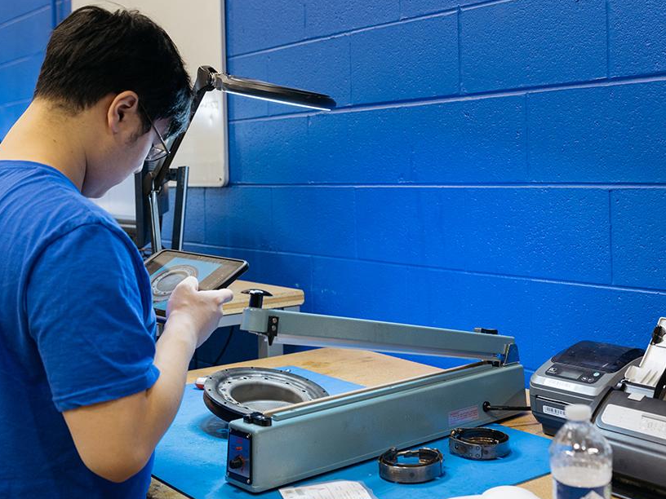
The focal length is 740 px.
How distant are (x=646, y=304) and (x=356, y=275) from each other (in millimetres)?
929

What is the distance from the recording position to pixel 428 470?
1.17 meters

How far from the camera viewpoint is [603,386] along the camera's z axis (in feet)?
4.02

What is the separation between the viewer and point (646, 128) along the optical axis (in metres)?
1.56

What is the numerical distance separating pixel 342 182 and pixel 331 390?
84cm

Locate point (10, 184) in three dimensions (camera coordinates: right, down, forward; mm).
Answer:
(-413, -83, 953)

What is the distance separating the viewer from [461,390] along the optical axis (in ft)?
4.56

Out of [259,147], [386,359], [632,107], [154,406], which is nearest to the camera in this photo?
[154,406]

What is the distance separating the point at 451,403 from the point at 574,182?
0.64 metres

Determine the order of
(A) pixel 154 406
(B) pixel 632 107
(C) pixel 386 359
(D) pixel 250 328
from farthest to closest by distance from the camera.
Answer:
1. (C) pixel 386 359
2. (B) pixel 632 107
3. (D) pixel 250 328
4. (A) pixel 154 406

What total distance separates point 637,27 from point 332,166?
103 cm

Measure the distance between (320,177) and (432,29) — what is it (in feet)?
2.03

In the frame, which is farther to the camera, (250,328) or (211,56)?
(211,56)

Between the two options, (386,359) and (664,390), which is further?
(386,359)

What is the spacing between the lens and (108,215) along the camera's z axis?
95 cm

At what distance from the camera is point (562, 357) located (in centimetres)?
138

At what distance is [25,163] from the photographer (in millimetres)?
979

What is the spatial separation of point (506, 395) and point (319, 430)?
48cm

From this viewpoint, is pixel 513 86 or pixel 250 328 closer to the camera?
pixel 250 328

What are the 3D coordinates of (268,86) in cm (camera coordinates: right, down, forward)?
(-13, -34, 156)

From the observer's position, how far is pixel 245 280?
2744 millimetres

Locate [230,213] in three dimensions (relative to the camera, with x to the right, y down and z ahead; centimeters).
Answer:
(-39, -14, 280)

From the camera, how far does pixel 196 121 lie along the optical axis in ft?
9.54
